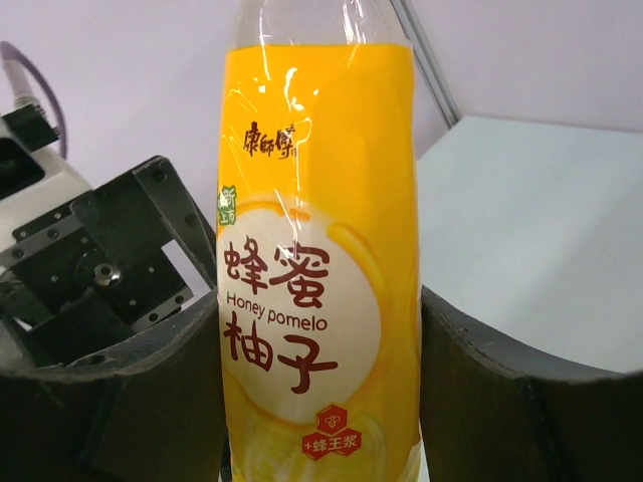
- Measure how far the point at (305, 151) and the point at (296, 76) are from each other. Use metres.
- 0.016 metres
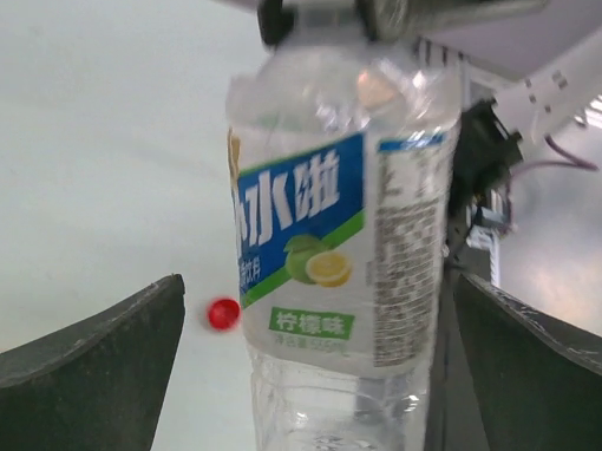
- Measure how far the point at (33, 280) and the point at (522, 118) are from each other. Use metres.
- 0.501 metres
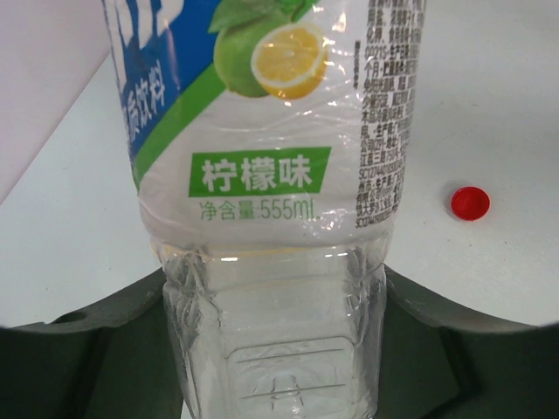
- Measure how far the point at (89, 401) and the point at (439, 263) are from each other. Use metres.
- 0.330 metres
